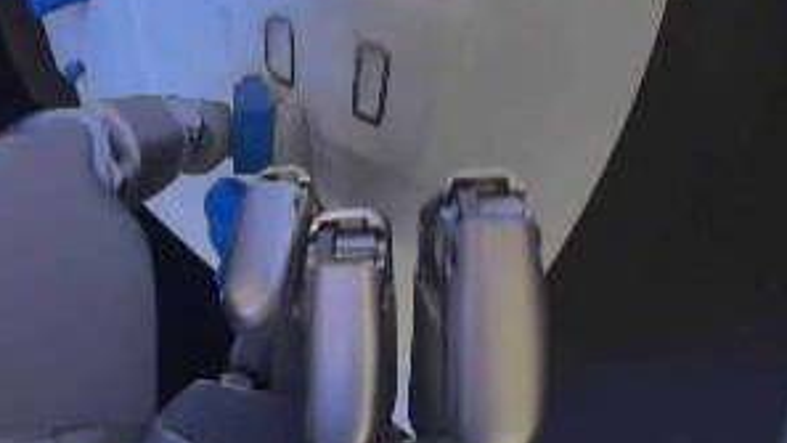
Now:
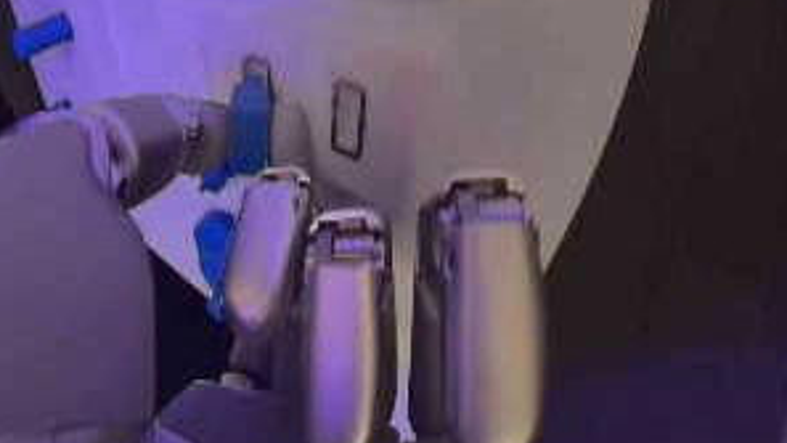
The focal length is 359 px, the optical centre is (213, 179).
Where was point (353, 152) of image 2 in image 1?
[374, 118]
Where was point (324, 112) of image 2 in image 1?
[345, 78]
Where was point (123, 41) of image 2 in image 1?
[141, 0]
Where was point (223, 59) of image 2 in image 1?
[245, 22]
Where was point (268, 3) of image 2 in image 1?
out of view
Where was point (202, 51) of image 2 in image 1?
[223, 11]
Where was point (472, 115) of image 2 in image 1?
[495, 85]
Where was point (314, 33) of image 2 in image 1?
out of view
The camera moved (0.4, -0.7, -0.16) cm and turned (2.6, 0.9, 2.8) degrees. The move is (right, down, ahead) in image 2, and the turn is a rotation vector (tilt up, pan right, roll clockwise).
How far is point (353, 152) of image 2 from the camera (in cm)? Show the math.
In image 1: (374, 118)
Lens distortion: too large to triangulate
Depth ≈ 12.3 cm
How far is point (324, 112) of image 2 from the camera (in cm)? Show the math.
In image 1: (345, 78)
Lens distortion: too large to triangulate
Depth ≈ 12.4 cm
